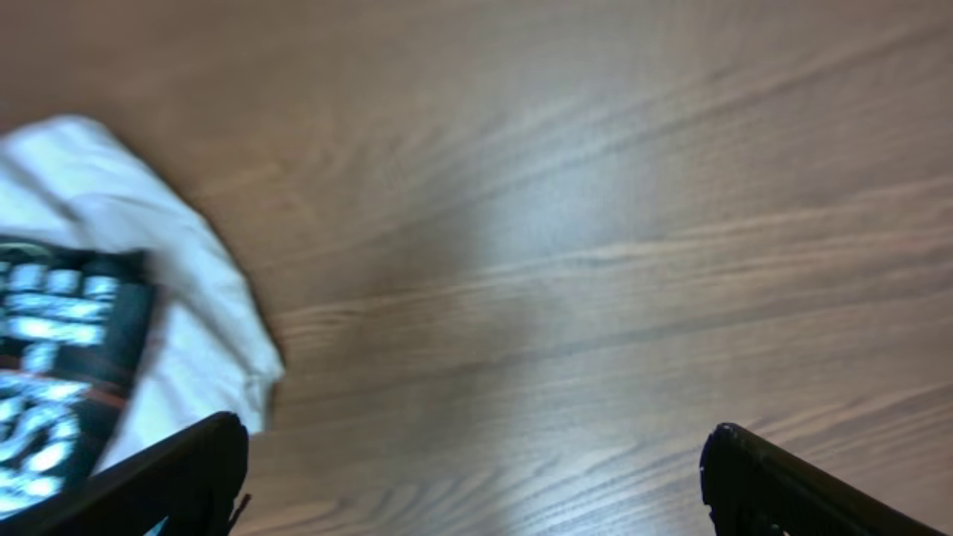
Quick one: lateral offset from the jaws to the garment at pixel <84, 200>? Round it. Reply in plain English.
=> To be in line with the garment at pixel <84, 200>, the fingertips should slide 28 centimetres to the left.
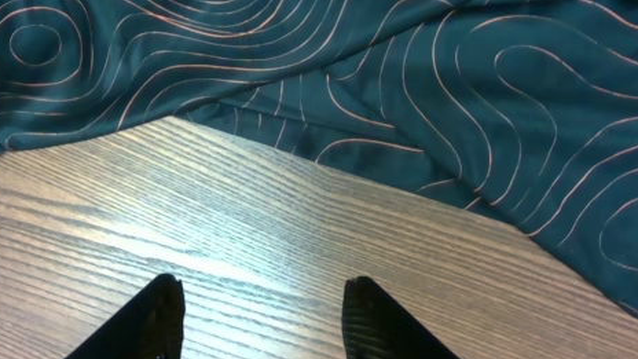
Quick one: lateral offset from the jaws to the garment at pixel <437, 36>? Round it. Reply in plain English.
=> To be in line with the garment at pixel <437, 36>, the fingertips should slide 10 centimetres to the right.
